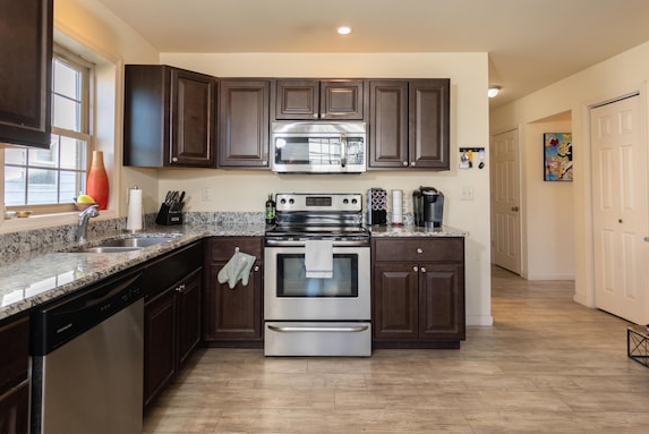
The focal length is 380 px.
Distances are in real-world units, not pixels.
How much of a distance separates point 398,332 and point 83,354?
2.12 meters

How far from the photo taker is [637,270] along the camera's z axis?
351 centimetres

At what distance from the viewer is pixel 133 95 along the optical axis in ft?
9.39

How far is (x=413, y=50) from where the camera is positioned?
343 centimetres

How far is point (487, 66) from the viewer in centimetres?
353

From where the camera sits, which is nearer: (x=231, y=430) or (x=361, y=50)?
(x=231, y=430)

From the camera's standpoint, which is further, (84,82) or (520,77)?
(520,77)

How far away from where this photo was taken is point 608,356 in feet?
9.15

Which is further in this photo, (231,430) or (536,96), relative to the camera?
(536,96)

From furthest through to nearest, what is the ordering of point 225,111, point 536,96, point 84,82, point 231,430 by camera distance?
point 536,96
point 225,111
point 84,82
point 231,430

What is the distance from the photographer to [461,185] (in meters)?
3.51

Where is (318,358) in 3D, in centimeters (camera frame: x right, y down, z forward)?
(-4, 102, 274)

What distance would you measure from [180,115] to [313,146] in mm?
1063

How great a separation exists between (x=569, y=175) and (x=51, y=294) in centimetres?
602

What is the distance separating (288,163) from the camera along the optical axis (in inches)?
122

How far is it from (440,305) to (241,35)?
264 cm

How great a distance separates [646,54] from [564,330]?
2474 mm

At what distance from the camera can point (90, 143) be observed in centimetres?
264

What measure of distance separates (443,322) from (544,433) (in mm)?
1032

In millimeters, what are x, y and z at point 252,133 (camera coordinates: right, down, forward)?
(-607, -698, 3164)

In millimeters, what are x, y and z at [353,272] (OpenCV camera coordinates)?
(214, 408, 2787)

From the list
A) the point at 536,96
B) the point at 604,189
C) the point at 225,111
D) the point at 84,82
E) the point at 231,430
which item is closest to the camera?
the point at 231,430

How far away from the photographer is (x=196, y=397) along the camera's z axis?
2.16m
